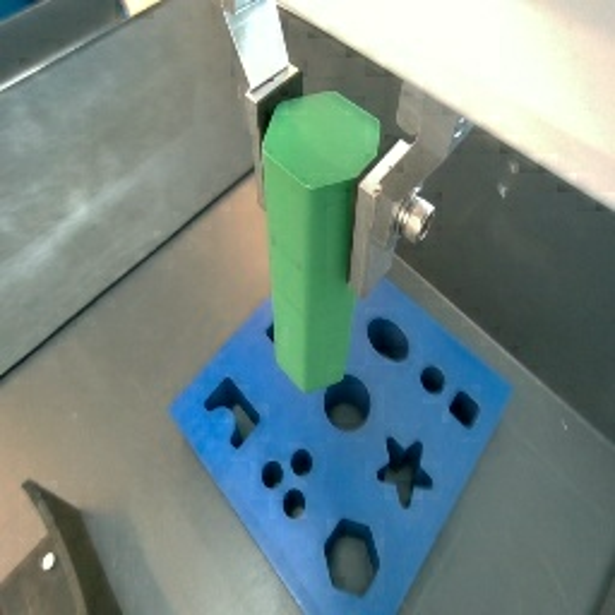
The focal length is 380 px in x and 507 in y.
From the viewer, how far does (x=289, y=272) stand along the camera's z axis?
0.141m

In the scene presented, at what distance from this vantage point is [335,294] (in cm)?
14.4

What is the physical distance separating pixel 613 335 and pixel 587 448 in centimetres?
9.3

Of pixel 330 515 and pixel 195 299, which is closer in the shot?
pixel 330 515

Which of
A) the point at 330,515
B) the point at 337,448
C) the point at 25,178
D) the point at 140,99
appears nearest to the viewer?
the point at 330,515

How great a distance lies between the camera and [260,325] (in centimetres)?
39.4

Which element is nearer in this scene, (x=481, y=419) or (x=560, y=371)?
(x=481, y=419)

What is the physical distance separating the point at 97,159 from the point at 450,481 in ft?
1.891

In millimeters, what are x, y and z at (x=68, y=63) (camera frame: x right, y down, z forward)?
(-363, -286, 581)

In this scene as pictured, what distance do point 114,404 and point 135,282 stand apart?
0.131m

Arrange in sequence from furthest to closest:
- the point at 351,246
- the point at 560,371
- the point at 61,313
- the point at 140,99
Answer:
1. the point at 140,99
2. the point at 61,313
3. the point at 560,371
4. the point at 351,246

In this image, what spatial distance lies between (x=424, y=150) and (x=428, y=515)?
26.6cm

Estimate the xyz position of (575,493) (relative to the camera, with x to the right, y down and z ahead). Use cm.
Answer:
(26.0, 13.3, 35.2)

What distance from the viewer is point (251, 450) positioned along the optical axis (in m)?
0.337

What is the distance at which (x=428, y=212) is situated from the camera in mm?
112

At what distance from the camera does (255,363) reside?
37.6 centimetres

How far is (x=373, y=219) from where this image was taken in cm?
11.3

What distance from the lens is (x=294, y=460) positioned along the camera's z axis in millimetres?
339

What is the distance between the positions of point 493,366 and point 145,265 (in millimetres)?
444

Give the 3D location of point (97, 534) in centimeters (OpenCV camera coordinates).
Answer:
(-19.8, 16.6, 36.1)

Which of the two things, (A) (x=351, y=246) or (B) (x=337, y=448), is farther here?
(B) (x=337, y=448)

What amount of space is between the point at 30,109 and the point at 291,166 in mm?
661

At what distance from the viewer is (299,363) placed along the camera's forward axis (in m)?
0.169
